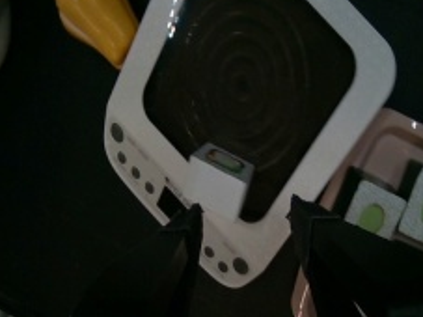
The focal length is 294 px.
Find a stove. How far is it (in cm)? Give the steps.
Position in the image: (252, 101)
Edges: (139, 29), (335, 168)
Size in pixels = sqrt((335 - 139)**2 + (168 - 29)**2) = 240 px
Real size ~ 17.6 cm
Depth = focal length * real size / size in pixels = 294 * 17.6 / 240 = 21.6 cm
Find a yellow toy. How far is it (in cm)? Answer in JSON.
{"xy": [97, 10], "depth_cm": 23.1}
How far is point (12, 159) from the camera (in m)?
0.328
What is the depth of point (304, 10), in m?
0.205
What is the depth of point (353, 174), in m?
0.215
